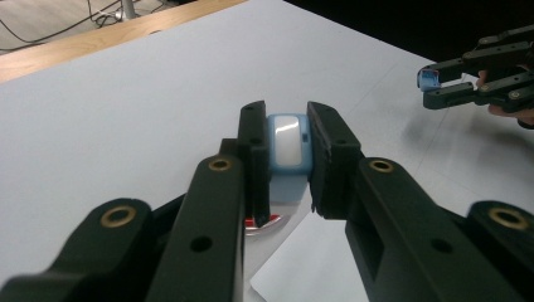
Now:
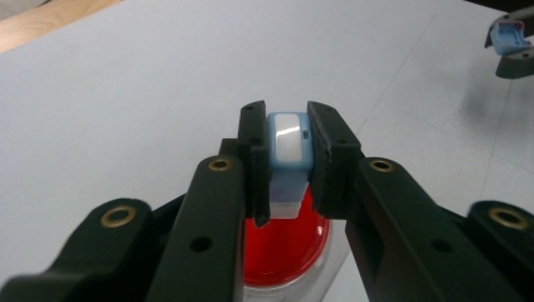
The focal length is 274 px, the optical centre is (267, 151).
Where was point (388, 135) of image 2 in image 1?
hidden
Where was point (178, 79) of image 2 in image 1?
[192, 92]
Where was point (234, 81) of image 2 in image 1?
[235, 97]
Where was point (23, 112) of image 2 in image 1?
[75, 105]
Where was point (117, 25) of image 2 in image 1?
[148, 50]
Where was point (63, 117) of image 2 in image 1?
[105, 111]
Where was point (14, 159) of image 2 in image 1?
[68, 135]
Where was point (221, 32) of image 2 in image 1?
[227, 62]
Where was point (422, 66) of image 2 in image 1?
[379, 99]
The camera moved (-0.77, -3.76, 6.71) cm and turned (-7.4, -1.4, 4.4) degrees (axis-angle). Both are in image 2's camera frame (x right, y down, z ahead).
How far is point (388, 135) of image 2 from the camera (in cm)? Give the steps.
Match in image 1: hidden, so can't triangulate
Depth ≈ 21.1 cm
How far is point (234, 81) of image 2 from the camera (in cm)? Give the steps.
Match in image 1: (235, 97)
Lens distortion: small
Corrected for the turn = (235, 97) rotated by (7.4, 1.4, -4.4) degrees = (235, 62)
Disparity in y = 62 - 81 = -19 px
Pixels from centre = 62 - 151 = -89 px
Depth = (focal length * move down - pixels from centre * move ahead) / disparity = (274 * (-3.76) - (-89) * 6.71) / (-19) = (-1030.24 - (-597.19)) / (-19) = -433.05 / (-19) = 22.8 cm
